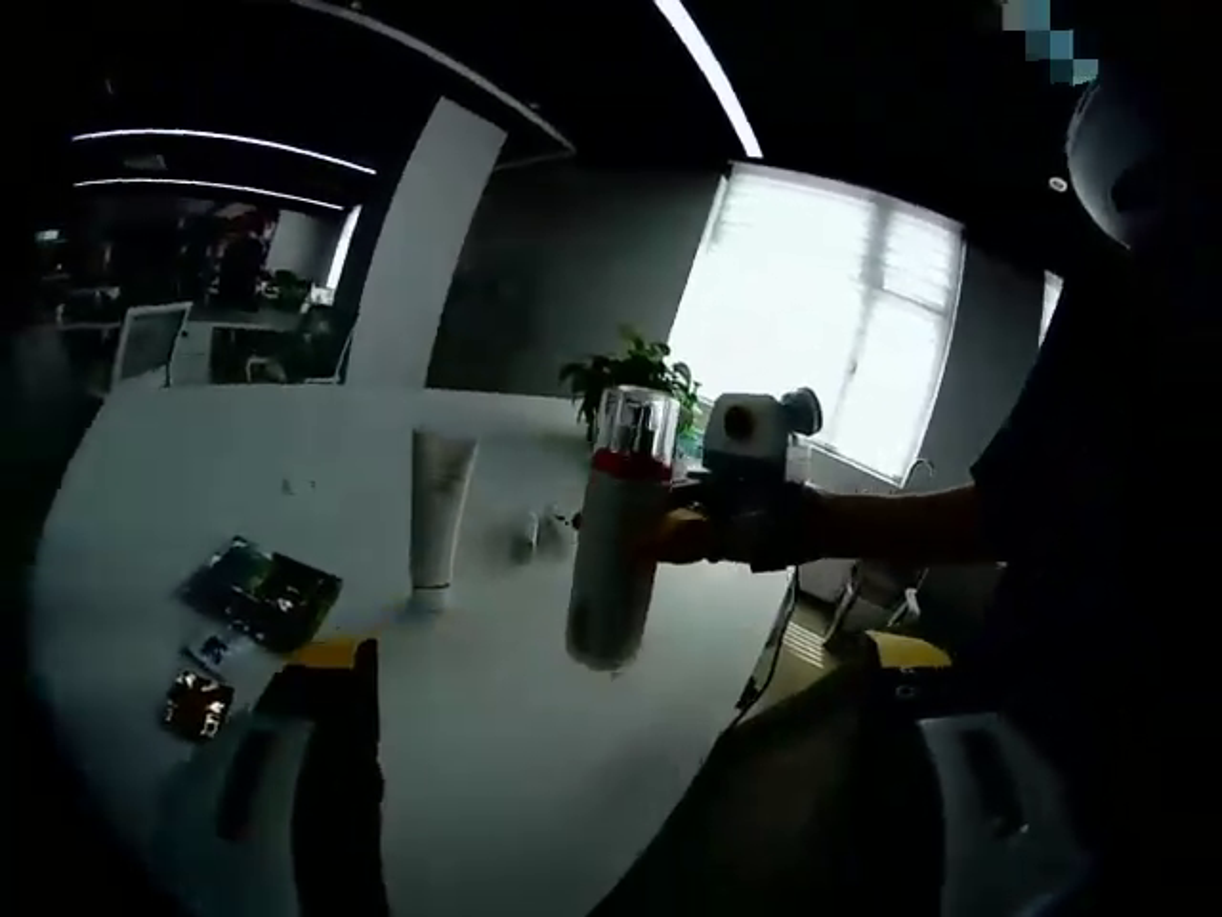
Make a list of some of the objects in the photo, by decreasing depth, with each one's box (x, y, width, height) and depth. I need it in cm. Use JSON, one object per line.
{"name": "office chair", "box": [244, 306, 107, 78], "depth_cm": 162.5}
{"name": "green potted plant", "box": [559, 327, 142, 114], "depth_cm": 112.6}
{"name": "white squeeze tube", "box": [411, 432, 66, 179], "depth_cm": 31.1}
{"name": "white wrist-mounted camera", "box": [703, 388, 120, 92], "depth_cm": 28.0}
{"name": "white squeeze tube", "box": [567, 386, 113, 285], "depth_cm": 21.1}

